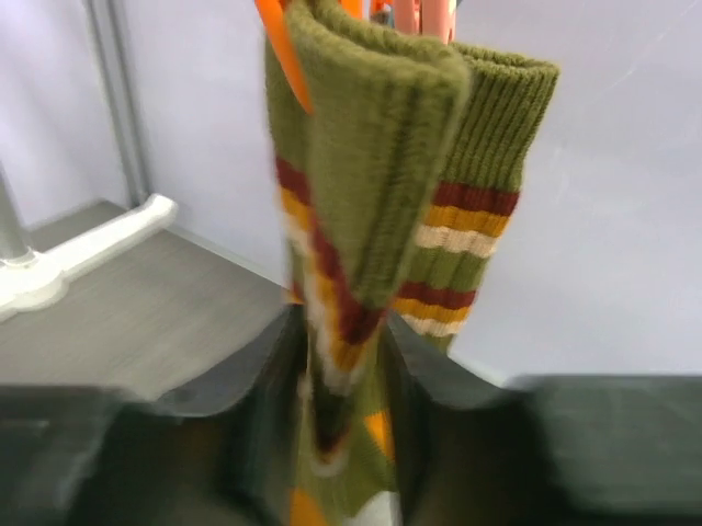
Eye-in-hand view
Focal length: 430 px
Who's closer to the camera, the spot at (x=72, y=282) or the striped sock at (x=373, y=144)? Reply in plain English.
It's the striped sock at (x=373, y=144).
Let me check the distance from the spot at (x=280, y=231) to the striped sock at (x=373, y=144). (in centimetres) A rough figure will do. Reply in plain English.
Looks like 43cm.
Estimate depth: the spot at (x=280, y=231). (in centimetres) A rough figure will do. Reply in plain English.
Estimated at 50cm.
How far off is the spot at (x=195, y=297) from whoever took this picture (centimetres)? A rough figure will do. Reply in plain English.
I'd say 45cm.
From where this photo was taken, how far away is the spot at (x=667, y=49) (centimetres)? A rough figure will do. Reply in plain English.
The depth is 27cm.
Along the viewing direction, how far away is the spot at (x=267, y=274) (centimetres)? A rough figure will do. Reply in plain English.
It's roughly 49cm from the lens.
